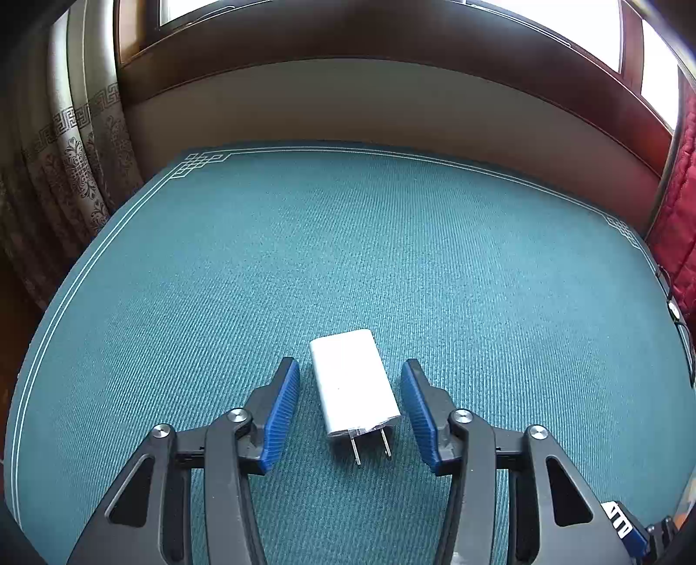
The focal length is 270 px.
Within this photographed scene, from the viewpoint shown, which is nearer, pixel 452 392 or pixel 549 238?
pixel 452 392

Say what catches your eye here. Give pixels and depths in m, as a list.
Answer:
- white plug-in charger (355, 383): 0.101 m
- teal mat (348, 244): 0.182 m

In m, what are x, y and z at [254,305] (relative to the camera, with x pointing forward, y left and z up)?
(0.149, 0.054, -0.007)

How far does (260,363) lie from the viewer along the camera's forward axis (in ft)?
0.417

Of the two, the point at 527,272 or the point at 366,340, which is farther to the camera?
the point at 527,272

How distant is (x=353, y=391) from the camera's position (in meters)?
0.099

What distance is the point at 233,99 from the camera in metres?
0.299

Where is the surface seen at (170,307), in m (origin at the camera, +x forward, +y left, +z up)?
(0.146, 0.115, -0.009)

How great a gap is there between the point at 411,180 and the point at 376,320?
16.7cm

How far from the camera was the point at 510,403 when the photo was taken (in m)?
0.112

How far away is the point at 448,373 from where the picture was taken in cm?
12.5

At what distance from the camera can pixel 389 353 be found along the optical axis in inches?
5.19

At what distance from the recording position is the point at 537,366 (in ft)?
0.406

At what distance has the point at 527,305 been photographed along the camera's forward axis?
0.151 metres

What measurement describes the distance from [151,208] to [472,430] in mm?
325

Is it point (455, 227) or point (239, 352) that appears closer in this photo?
point (239, 352)

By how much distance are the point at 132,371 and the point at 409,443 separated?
0.160m

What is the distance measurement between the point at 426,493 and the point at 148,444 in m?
0.108
